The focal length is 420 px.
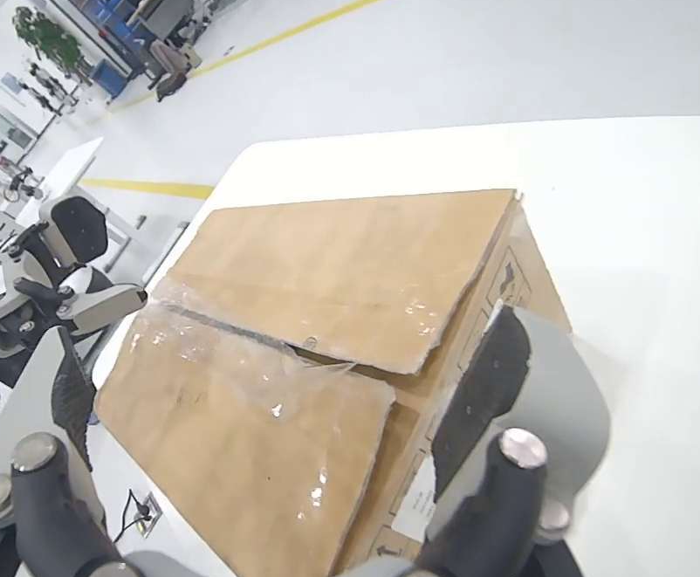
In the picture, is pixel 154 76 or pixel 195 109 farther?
pixel 154 76

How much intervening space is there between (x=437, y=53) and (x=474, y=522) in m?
2.06

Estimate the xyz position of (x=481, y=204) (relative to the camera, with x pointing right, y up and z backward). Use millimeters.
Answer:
(69, 45, -242)

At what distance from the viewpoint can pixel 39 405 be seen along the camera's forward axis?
0.256ft

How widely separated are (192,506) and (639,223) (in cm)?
39.3

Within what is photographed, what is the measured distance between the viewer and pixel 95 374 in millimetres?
753

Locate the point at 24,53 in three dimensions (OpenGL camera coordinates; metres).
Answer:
(-4.417, 3.251, -5.095)

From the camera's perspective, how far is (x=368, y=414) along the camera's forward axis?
0.653 ft

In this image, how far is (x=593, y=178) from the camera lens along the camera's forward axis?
40.7cm

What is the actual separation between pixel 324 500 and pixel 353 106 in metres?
2.01

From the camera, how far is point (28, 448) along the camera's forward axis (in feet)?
0.22

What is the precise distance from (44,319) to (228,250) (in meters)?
0.16

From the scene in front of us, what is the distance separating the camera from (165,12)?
461.8cm

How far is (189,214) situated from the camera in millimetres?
2344

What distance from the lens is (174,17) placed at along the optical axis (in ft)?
15.37

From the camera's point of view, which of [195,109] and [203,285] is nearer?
[203,285]

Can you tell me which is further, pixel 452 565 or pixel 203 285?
pixel 203 285

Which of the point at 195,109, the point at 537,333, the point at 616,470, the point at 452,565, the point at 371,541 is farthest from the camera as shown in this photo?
the point at 195,109

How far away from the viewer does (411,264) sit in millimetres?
244

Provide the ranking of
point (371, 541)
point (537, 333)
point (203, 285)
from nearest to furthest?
point (537, 333) < point (371, 541) < point (203, 285)

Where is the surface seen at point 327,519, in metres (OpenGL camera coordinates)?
(-0.011, -0.107, -0.187)

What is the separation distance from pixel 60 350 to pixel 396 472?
151 millimetres

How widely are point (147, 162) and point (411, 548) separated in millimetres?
3823
